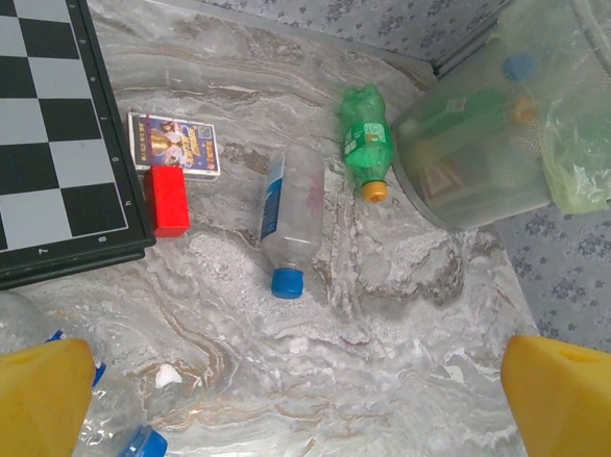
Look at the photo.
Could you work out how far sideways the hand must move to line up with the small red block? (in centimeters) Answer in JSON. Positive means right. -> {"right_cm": -11.6}
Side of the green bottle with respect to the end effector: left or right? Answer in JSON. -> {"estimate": "right"}
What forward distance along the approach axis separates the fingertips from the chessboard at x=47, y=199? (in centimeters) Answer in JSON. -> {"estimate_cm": 20.2}
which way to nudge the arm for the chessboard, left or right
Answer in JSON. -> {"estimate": "left"}
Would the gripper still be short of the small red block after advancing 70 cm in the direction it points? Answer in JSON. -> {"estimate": false}
